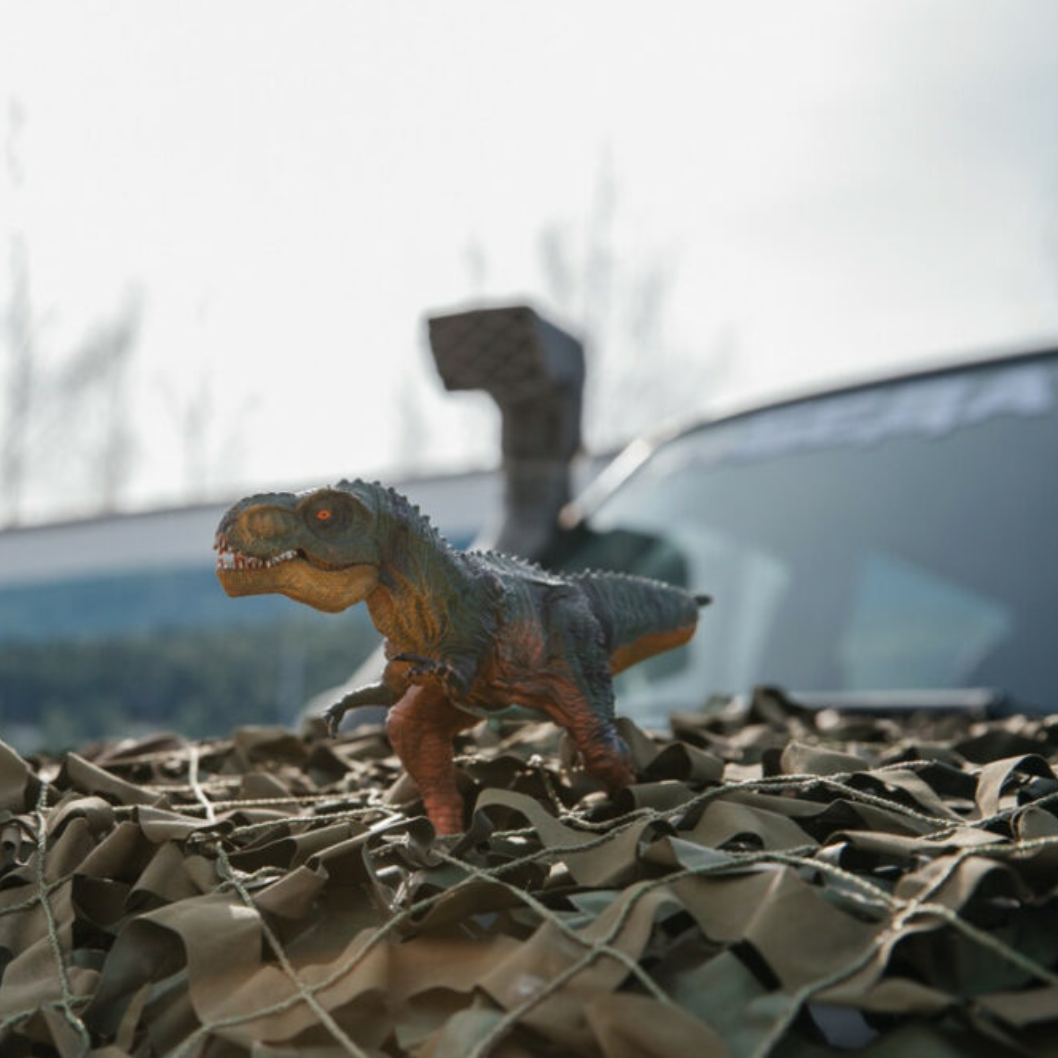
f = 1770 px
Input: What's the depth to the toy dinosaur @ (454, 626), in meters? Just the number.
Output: 0.905
